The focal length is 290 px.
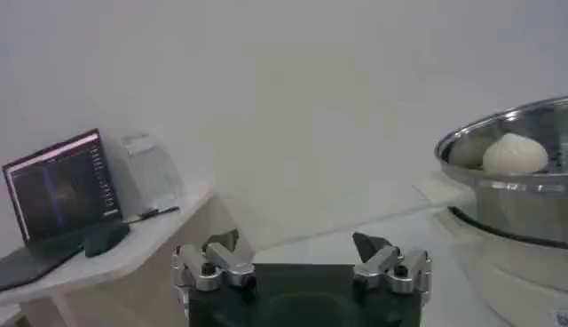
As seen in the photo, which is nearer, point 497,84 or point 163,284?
point 497,84

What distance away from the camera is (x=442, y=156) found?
410 mm

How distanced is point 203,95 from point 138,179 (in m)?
0.321

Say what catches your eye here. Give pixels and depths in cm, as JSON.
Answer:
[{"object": "open laptop", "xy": [62, 192], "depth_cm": 84.3}]

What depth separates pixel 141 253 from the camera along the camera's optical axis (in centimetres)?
50.6

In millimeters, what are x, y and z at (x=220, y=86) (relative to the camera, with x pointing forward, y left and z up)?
(741, 155, 195)

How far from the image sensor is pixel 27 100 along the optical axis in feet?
2.774

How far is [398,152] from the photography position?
2.301 feet

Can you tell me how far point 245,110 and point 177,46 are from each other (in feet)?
0.766

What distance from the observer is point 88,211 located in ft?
2.710

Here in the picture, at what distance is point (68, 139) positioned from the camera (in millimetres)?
819

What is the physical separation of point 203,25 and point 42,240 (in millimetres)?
788

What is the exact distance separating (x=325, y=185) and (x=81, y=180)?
2.243 ft

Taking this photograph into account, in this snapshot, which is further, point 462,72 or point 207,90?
point 207,90

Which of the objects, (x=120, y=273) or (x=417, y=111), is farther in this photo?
(x=417, y=111)

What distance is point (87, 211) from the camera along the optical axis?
32.57 inches

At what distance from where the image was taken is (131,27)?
2.440 ft

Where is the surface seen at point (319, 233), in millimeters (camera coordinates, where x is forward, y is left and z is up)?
(789, -102, -187)
